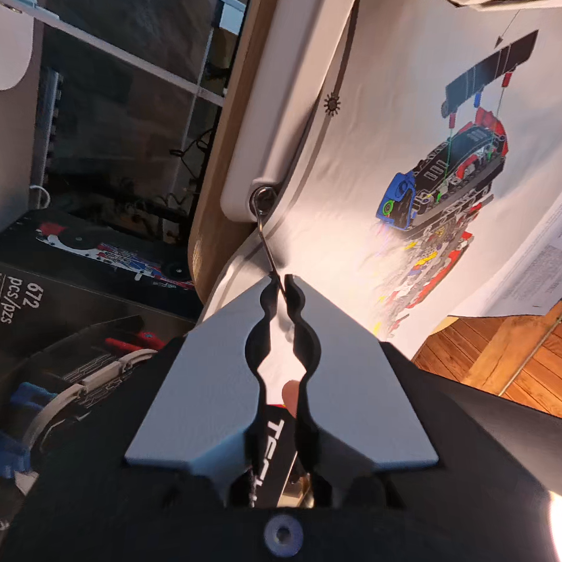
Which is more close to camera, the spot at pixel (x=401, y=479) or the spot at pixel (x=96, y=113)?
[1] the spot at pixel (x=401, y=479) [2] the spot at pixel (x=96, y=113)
[1]

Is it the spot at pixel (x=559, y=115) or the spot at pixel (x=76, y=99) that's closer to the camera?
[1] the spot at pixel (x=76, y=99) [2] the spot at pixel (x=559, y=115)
[2]

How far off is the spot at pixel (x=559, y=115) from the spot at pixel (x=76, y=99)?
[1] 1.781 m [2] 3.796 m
[1]

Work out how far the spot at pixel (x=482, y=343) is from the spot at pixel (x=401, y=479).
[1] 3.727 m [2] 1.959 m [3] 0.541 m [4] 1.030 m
[1]

